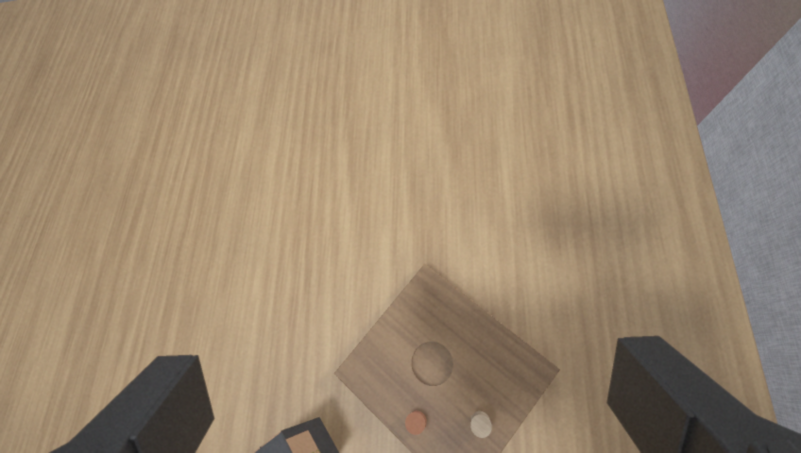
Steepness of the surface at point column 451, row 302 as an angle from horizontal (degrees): 0
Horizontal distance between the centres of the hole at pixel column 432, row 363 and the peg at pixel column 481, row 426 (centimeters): 5
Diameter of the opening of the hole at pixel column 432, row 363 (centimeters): 3
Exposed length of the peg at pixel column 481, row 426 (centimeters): 2
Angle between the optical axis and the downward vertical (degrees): 22
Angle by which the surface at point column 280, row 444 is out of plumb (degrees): 89
